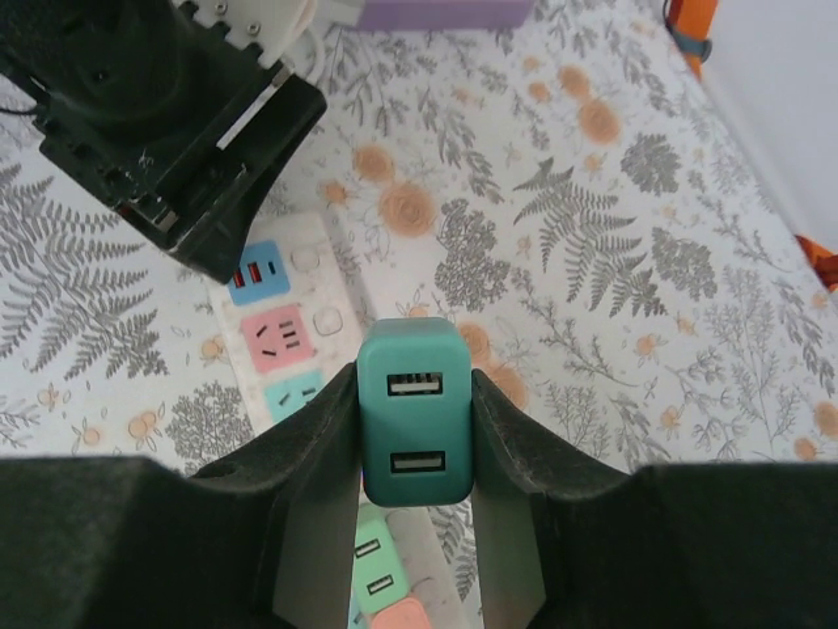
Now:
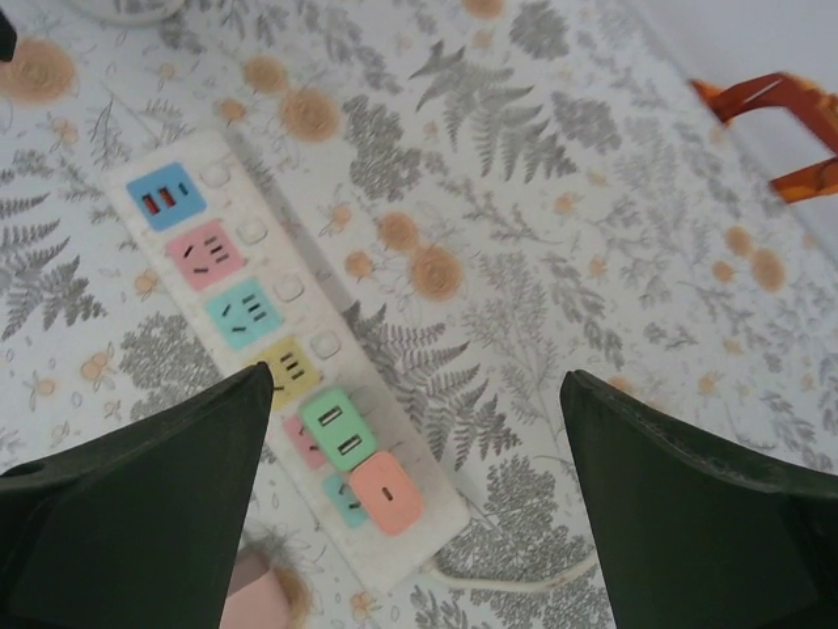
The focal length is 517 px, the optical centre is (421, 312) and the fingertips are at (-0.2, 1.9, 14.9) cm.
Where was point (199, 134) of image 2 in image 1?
[300, 214]
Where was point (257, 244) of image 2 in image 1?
[330, 336]
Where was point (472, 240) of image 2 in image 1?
[543, 366]
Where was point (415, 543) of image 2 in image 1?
out of view
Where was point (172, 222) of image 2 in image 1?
[253, 298]
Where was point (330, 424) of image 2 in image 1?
[365, 557]
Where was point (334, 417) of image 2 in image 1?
[371, 550]
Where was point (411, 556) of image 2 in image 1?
out of view
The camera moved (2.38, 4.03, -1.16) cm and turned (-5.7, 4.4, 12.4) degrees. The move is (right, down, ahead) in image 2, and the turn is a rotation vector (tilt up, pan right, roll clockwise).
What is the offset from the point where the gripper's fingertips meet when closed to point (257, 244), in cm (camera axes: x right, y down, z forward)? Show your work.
Match in image 1: (330, 336)
Lens distortion: small
Without the rotation = (330, 336) rotated by (5.7, -4.4, -12.4) degrees = (291, 308)
Shift in y = 308 − 244 = 64 px
Pixels from centre = 308 − 312 = -4 px
Depth = (focal length × move down − pixels from centre × move ahead) / shift = (517 × 4.03 − (-4) × (-1.16)) / 64 = (2083.51 − 4.64) / 64 = 2078.87 / 64 = 32.5 cm
Right of the camera = (x − centre x) × depth / focal length = (257 − 421) × 32.5 / 517 = -10.3 cm
Down from the camera = (y − centre y) × depth / focal length = (244 − 312) × 32.5 / 517 = -4.3 cm
From the fingertips = (right, down, depth) − fingertips = (-10.3, -4.3, 32.5) − (-0.2, 1.9, 14.9) = (-10.1, -6.2, 17.6) cm
Between the fingers? no
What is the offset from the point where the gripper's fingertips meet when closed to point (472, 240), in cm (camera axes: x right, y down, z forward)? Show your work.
Match in image 1: (543, 366)
Lens distortion: small
Without the rotation = (543, 366) rotated by (5.7, -4.4, -12.4) degrees = (505, 292)
Shift in y = 292 − 240 = 52 px
Pixels from centre = 292 − 312 = -20 px
Depth = (focal length × move down − pixels from centre × move ahead) / shift = (517 × 4.03 − (-20) × (-1.16)) / 52 = (2083.51 − 23.2) / 52 = 2060.31 / 52 = 39.6 cm
Right of the camera = (x − centre x) × depth / focal length = (472 − 421) × 39.6 / 517 = 3.9 cm
Down from the camera = (y − centre y) × depth / focal length = (240 − 312) × 39.6 / 517 = -5.5 cm
From the fingertips = (right, down, depth) − fingertips = (3.9, -5.5, 39.6) − (-0.2, 1.9, 14.9) = (4.1, -7.4, 24.7) cm
Between the fingers? no
